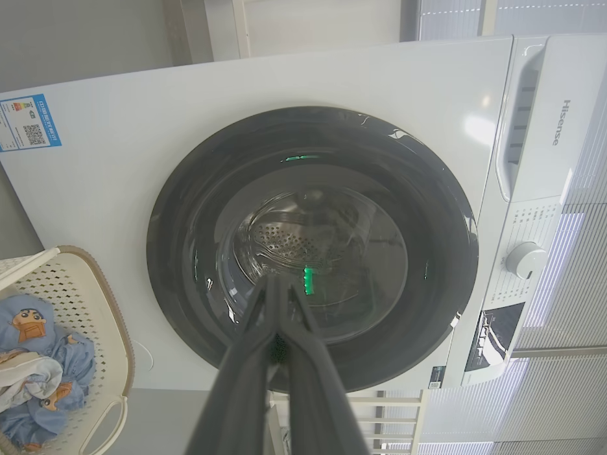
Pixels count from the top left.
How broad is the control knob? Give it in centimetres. Roughly 5.2 centimeters.
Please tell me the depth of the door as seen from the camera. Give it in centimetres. It's 48.0 centimeters away.
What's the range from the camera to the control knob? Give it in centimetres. About 47.0 centimeters from the camera.
